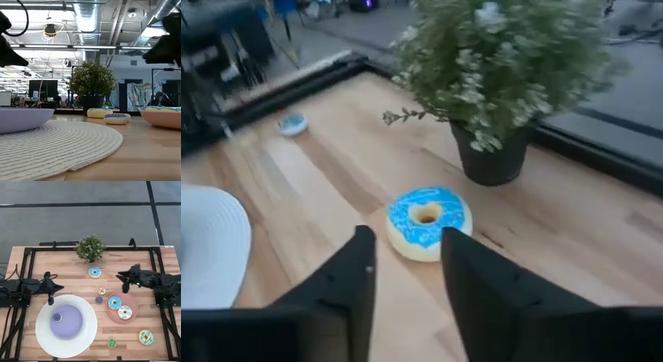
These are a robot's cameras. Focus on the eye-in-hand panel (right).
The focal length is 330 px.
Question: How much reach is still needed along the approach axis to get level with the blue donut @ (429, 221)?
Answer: 18.6 cm

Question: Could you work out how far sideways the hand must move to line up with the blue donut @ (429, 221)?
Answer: right by 3.8 cm

